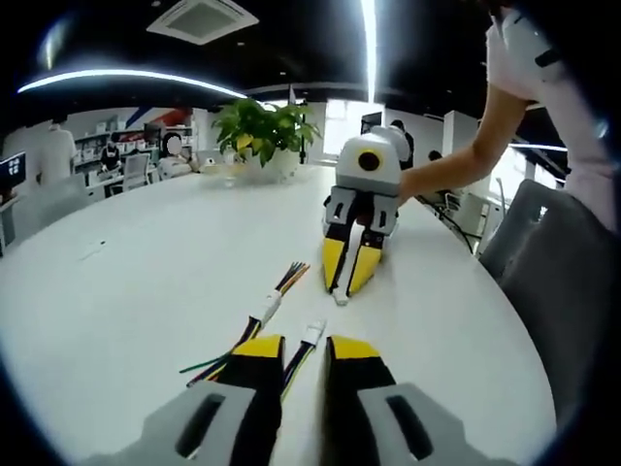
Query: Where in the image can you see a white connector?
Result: 269,309
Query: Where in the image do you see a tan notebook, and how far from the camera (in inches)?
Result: I can't find the tan notebook in this picture.
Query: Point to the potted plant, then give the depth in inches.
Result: 259,136, 22.4 inches
